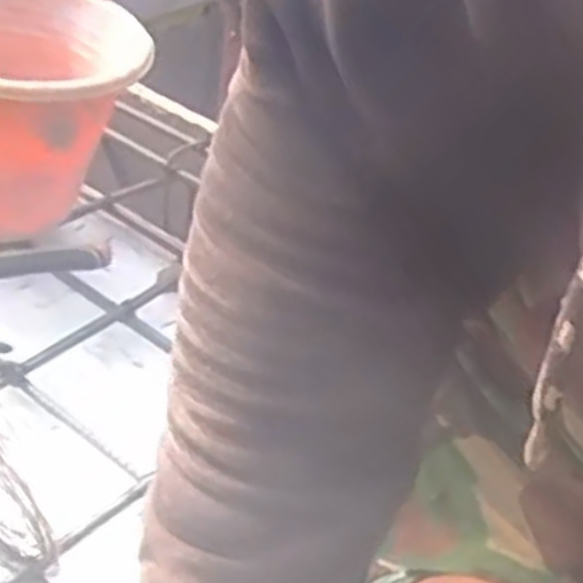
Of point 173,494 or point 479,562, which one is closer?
point 173,494

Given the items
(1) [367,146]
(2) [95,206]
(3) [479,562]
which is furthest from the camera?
(2) [95,206]

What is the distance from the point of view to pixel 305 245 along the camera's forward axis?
1.086ft

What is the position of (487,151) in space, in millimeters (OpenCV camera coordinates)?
(62, -44, 321)

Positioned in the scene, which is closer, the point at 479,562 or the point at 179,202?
the point at 479,562

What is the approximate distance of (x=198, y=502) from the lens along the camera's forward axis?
1.169 feet

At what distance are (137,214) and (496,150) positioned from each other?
27.20 inches

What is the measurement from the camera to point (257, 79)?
0.324m

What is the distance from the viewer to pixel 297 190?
0.325 metres

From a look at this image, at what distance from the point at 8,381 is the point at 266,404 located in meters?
0.426

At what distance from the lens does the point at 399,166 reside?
321 millimetres

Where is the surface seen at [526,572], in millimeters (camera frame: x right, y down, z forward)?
(123, 149, 539)

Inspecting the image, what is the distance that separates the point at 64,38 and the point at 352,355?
663mm

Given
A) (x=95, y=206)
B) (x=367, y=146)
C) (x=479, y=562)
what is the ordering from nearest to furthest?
(x=367, y=146) → (x=479, y=562) → (x=95, y=206)

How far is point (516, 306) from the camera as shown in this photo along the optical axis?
425 mm

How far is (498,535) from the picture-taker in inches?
21.76

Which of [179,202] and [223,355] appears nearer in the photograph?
[223,355]

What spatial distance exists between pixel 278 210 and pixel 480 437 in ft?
0.842

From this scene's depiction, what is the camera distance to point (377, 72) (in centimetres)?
30.3

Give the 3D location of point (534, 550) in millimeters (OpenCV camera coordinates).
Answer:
(127, 137, 538)

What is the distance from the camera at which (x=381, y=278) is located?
33.6cm

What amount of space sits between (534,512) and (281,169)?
0.295 meters

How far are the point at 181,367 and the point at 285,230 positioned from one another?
0.069 metres
